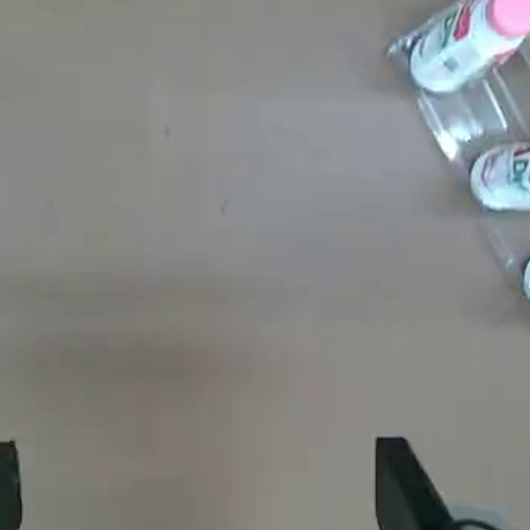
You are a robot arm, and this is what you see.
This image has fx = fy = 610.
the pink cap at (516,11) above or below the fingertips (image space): Above
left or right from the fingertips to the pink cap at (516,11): Right
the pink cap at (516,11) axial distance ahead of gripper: 31.6 cm
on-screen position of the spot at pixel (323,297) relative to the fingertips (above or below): Above
